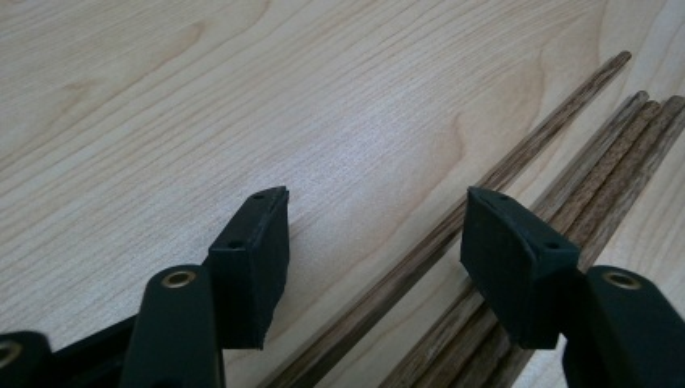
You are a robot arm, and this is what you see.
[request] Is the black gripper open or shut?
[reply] The gripper is open.
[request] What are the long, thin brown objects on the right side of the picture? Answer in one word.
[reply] Chopsticks
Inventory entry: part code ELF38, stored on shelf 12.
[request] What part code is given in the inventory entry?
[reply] ELF38
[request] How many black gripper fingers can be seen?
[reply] There are two gripper fingers.
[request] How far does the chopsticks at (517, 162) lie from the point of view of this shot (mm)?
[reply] Approximately 125 millimetres
